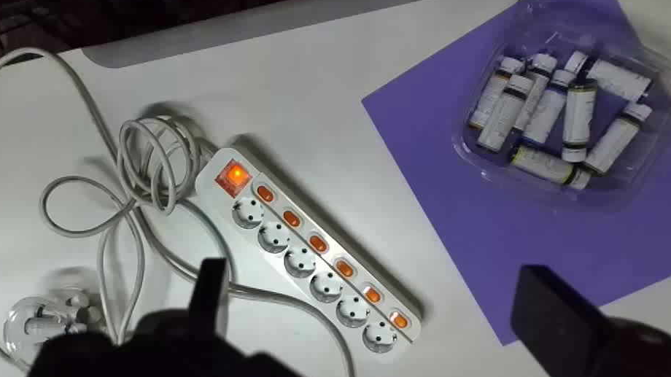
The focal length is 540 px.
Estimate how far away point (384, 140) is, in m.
0.61
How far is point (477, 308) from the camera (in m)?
0.62
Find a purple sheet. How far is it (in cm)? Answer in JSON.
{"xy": [615, 251], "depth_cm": 57.3}
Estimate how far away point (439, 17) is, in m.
0.57
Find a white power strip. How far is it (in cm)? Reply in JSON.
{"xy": [246, 198], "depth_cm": 62.4}
